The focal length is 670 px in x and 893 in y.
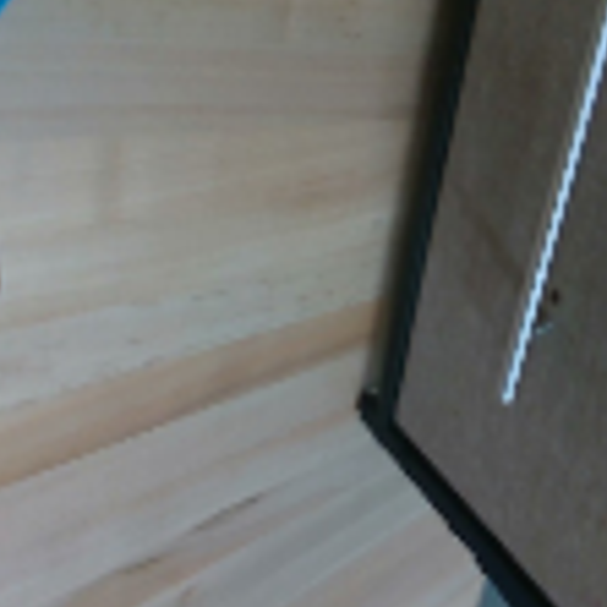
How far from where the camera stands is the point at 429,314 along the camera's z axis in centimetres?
52.0

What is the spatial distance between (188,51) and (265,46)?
50 millimetres

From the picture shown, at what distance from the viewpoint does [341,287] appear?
0.50 meters

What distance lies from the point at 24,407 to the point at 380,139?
0.26 metres

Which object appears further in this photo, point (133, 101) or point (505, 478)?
point (505, 478)

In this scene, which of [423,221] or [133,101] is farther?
[423,221]

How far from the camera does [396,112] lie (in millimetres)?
477

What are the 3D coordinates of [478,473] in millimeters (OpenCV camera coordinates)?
(130, 94, 500)

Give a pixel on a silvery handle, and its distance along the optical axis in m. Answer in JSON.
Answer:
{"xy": [565, 194], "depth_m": 0.420}

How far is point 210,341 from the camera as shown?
43.1 cm

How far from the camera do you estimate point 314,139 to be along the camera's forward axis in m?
0.43

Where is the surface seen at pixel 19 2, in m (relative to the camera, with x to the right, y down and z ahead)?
(-0.122, -0.097, 0.297)

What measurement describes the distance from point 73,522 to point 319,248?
0.20 metres

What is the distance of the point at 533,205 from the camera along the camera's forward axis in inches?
17.59

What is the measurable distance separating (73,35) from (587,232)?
1.013 feet

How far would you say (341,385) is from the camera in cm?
53.9

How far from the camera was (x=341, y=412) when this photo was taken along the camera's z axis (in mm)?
551
